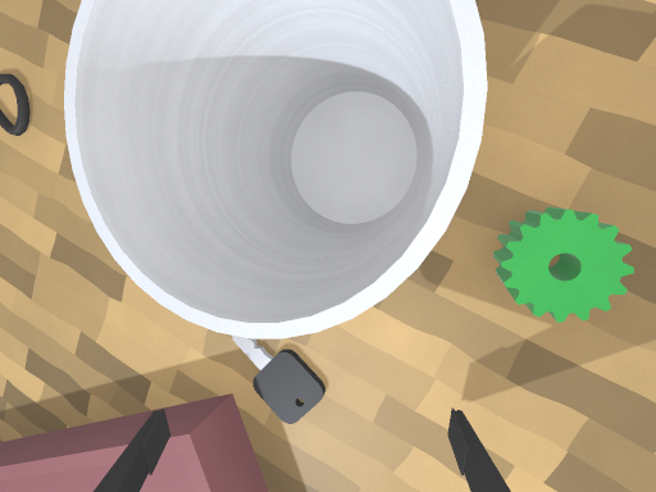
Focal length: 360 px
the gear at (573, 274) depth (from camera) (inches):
4.2
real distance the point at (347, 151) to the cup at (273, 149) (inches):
1.1
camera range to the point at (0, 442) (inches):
9.3
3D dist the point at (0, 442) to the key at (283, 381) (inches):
8.7
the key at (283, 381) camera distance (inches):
6.3
